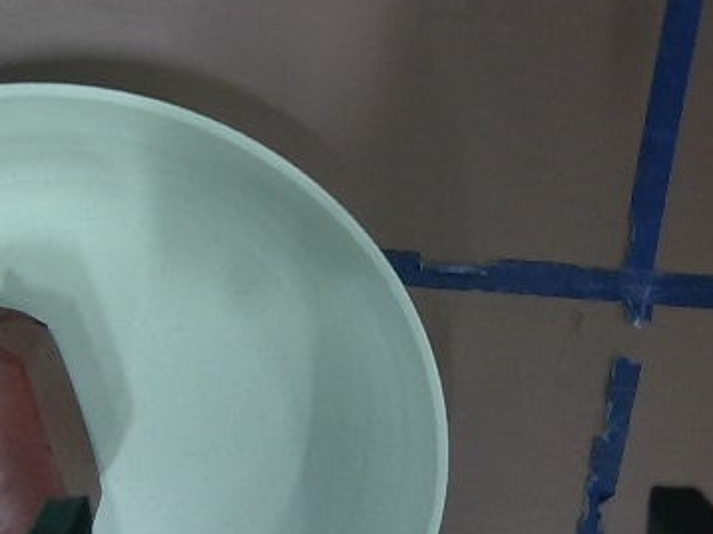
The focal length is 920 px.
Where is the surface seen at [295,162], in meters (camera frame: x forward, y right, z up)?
(0.244, -0.016, 0.028)

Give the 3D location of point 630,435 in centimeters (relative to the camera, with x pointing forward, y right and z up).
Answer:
(28.3, 8.0, -4.9)

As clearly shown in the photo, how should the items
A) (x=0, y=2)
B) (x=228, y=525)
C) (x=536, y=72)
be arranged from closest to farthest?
1. (x=0, y=2)
2. (x=536, y=72)
3. (x=228, y=525)

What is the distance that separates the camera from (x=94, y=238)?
0.24m

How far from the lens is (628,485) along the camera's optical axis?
0.944ft

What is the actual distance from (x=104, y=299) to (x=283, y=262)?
4.9cm

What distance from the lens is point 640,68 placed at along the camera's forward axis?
0.816 ft

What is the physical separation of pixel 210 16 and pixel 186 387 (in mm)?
101

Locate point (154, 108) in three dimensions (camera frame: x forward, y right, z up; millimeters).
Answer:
(207, -46, 36)

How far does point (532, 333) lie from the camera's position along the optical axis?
0.27 meters

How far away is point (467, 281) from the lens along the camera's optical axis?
0.26 meters

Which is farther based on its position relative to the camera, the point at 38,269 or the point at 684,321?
the point at 684,321

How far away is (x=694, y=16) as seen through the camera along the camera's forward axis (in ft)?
0.81

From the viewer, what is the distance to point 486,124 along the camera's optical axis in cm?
24.8

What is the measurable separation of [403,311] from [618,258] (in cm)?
7.2

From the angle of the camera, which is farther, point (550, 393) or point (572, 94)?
point (550, 393)

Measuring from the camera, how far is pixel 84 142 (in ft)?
0.73

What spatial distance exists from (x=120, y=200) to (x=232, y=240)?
3.1cm

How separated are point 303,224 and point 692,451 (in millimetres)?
141

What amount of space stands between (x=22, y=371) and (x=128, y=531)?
0.07 m

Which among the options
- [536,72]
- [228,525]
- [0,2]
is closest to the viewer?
[0,2]

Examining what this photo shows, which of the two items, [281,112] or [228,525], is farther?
[228,525]

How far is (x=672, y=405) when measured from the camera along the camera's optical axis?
282mm
